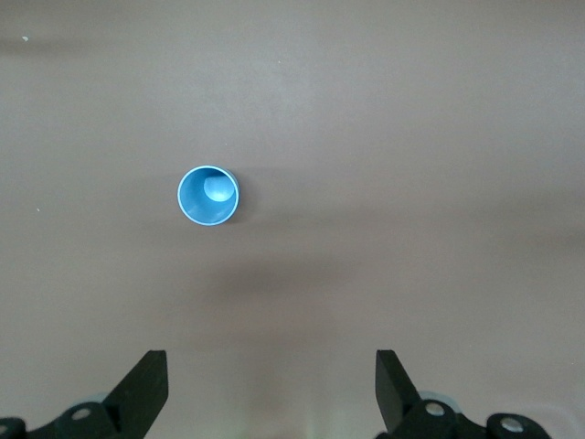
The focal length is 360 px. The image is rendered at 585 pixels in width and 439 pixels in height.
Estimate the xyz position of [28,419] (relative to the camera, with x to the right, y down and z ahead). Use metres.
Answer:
(-0.492, 0.361, 0.650)

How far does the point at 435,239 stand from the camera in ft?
2.02

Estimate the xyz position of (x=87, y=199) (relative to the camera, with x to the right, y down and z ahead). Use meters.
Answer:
(-0.330, -0.037, 0.558)

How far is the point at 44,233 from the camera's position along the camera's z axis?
22.30 inches

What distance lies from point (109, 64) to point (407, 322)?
64.7cm

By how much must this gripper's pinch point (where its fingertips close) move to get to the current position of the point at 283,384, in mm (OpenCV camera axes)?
(-12, 244, 506)

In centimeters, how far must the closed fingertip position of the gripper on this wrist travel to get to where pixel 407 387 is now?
6.8

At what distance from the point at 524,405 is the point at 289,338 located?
51.5cm

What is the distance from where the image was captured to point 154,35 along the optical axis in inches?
19.85

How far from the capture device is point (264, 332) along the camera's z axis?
639 millimetres

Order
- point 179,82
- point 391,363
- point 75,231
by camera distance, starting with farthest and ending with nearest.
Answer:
point 75,231 > point 179,82 > point 391,363

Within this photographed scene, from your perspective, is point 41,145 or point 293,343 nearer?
point 41,145

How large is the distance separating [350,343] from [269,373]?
0.16 metres

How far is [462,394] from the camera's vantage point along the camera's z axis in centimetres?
70.4

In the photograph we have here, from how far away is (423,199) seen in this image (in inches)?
23.43

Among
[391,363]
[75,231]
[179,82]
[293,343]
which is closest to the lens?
[391,363]

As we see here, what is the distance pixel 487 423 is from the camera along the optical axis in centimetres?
10.1

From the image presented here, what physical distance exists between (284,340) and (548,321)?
509 millimetres

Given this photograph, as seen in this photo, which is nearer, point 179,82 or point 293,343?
point 179,82

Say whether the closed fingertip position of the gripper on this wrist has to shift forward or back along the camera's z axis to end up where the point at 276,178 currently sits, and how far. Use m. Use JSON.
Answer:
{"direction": "forward", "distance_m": 0.406}

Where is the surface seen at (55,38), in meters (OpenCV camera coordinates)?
(-0.340, -0.261, 0.497)

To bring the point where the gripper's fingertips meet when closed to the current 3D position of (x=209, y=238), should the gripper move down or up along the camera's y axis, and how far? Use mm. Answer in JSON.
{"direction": "up", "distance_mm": 38}

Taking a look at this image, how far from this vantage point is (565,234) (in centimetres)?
63.0

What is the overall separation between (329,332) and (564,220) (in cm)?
46.3

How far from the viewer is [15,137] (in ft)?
1.73

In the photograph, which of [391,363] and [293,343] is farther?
[293,343]

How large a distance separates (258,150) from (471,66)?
1.166 ft
